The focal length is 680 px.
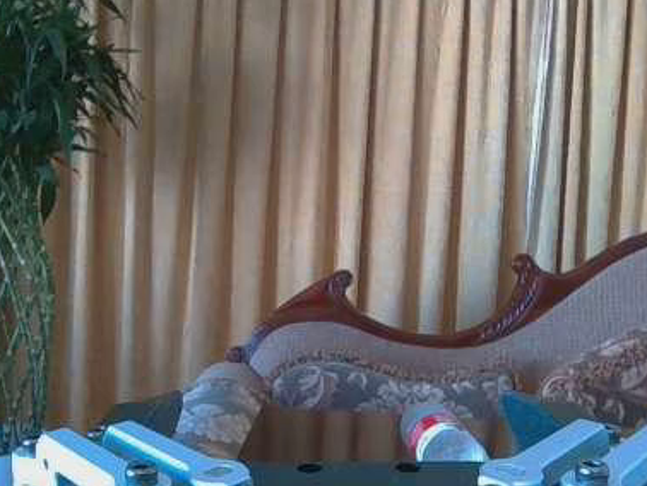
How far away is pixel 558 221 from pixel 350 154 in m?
0.845

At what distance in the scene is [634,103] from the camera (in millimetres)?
2614

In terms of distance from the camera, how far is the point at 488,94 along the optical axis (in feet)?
8.480

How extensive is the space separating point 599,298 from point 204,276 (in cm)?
145.5

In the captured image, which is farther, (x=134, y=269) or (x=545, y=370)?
(x=134, y=269)

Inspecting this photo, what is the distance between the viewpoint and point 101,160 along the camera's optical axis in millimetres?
2638

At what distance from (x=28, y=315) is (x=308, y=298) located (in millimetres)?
847

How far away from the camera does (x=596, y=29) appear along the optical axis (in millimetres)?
2594

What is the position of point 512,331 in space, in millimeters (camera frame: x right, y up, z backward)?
(584, -273, -2094)

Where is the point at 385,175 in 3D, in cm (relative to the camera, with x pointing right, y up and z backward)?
(24.0, 26.1, -261.4)

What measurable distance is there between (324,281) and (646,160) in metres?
1.413

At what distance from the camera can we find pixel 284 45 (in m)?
2.617

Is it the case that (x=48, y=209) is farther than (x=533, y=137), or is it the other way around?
(x=533, y=137)

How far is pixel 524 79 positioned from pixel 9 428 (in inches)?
85.36

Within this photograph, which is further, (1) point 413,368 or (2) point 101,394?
(2) point 101,394

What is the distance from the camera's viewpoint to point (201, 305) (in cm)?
269.1

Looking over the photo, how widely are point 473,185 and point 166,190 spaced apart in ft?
3.918

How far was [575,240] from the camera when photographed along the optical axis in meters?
2.639

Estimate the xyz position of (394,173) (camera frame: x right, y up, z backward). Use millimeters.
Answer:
(272, 267, -2609)

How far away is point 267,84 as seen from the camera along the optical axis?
8.611 ft

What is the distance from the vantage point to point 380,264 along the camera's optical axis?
8.620 ft
